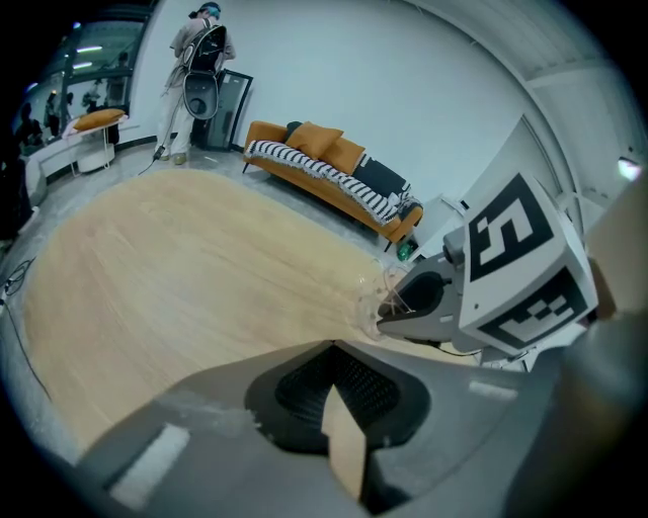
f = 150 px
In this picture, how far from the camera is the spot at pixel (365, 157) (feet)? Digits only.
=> 5
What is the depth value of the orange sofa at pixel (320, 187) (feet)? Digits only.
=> 4
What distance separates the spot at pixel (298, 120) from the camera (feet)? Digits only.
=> 4
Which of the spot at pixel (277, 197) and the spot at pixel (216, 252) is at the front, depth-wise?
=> spot at pixel (216, 252)
